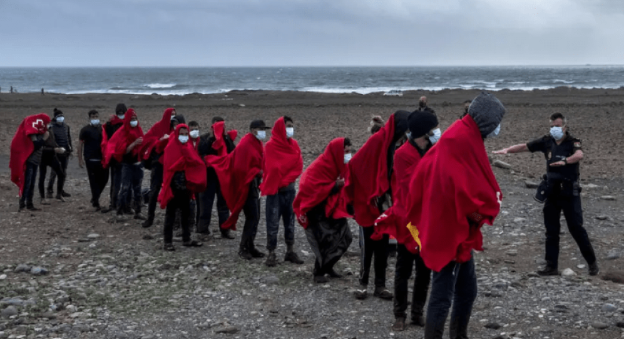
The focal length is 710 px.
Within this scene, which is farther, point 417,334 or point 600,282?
point 600,282

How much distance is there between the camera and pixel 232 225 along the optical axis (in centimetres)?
969

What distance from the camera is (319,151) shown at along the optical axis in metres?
19.1

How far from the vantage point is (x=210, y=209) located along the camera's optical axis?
10456 mm

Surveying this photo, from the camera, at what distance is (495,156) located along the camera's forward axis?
1720 cm

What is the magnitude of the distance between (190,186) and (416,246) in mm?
4515

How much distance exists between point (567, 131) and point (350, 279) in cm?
301

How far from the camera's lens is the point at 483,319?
6.52 metres

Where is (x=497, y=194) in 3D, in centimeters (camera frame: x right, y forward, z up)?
(131, 501, -18)

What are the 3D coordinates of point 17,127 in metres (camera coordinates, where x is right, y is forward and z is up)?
(-11.21, 27.11, 1.60)

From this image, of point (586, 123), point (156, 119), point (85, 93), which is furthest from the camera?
point (85, 93)

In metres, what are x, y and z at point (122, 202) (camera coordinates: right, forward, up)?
(-3.11, 11.67, -0.53)

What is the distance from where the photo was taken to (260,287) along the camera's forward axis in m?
7.93

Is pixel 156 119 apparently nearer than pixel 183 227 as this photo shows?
No

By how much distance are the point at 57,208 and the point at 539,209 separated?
27.4ft

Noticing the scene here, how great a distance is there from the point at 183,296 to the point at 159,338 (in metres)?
1.28

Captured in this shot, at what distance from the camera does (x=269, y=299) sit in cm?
753

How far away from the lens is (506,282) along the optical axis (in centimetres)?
763

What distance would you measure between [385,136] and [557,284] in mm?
2512

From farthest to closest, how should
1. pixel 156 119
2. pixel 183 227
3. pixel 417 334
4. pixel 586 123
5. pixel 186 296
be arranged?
pixel 156 119 > pixel 586 123 > pixel 183 227 > pixel 186 296 > pixel 417 334

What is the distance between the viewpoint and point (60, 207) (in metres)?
12.8

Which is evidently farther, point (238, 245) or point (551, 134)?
point (238, 245)

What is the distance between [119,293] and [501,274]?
4266mm
